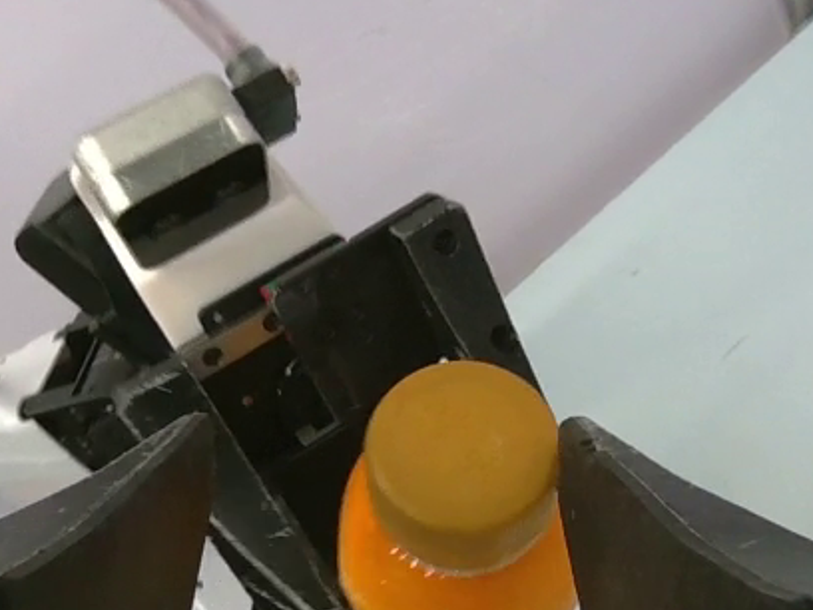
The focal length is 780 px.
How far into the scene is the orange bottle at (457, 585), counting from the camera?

152 mm

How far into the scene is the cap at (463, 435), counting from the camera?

144 mm

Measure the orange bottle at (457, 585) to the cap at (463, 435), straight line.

32 mm

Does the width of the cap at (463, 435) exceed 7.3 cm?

no

